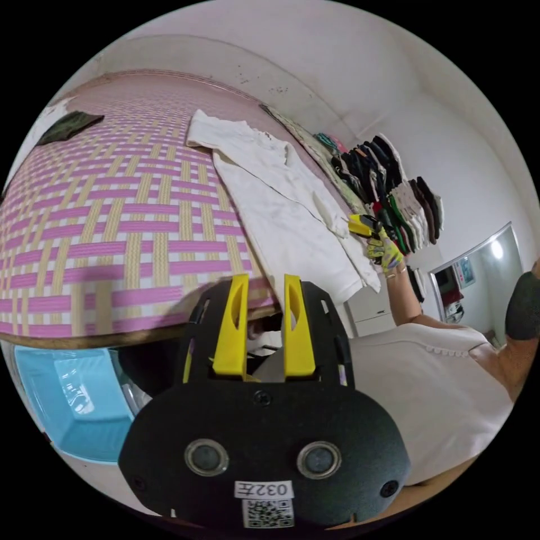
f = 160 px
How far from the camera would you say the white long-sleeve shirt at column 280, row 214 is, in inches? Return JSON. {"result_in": 10.8}
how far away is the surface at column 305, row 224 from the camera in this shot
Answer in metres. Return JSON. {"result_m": 0.310}
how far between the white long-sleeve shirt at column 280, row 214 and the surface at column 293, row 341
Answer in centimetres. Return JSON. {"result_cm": 24.9}
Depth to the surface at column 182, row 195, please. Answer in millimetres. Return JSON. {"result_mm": 170}
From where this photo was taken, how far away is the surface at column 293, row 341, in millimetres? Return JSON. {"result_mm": 73}
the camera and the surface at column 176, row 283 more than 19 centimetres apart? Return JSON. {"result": false}
